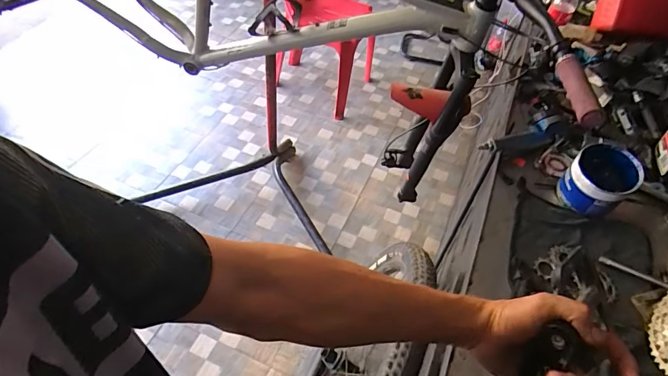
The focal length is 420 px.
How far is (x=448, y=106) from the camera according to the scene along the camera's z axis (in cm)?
96.7

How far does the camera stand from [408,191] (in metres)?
1.241

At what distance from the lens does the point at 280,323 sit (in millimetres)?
365

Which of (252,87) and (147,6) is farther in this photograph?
(252,87)

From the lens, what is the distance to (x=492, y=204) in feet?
2.410

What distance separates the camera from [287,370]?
1345 mm

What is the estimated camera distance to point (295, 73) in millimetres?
2260

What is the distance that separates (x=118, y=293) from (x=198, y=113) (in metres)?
1.896

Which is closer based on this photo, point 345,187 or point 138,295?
point 138,295

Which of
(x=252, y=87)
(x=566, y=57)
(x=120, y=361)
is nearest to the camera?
(x=120, y=361)

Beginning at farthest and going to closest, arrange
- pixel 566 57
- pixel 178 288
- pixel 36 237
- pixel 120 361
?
pixel 566 57 → pixel 178 288 → pixel 120 361 → pixel 36 237

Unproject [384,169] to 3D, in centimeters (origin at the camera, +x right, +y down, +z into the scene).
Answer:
(23.5, -8.5, 194.8)

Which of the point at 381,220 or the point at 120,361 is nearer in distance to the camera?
the point at 120,361

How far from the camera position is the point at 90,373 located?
0.238 meters

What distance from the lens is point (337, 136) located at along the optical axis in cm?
200.5

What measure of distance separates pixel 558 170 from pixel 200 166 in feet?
4.715

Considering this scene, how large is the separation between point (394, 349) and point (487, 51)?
79.34 inches

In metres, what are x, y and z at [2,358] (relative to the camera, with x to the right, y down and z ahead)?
(-0.141, 0.073, 0.180)

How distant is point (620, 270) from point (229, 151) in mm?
1547

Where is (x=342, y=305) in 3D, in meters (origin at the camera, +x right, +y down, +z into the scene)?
(0.008, 0.104, 0.375)

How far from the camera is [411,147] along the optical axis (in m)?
1.277

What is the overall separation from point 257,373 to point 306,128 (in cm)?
112.6

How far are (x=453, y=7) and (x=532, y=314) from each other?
0.675 metres
